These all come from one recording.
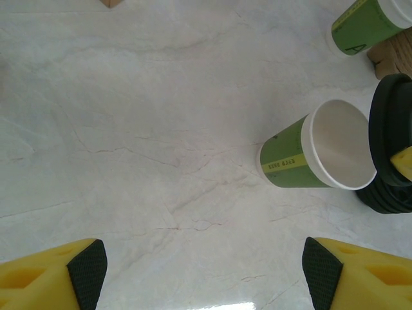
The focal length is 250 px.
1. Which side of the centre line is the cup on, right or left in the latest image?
Right.
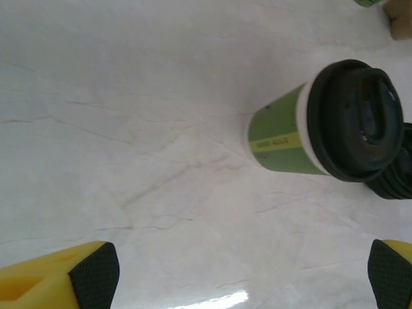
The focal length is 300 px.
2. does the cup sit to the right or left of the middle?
Right.
